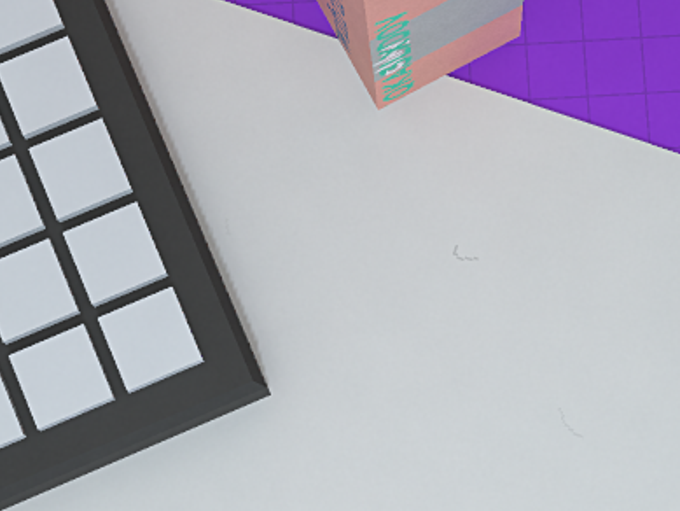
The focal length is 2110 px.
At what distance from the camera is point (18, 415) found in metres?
0.422

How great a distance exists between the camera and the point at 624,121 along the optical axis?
444 millimetres

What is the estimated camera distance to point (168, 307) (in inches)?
16.61

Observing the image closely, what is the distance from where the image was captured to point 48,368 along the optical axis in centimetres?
42.0

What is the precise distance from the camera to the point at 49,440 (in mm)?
420

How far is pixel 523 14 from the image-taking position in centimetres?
45.0

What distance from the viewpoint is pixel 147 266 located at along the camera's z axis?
1.390 feet

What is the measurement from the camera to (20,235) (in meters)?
0.427
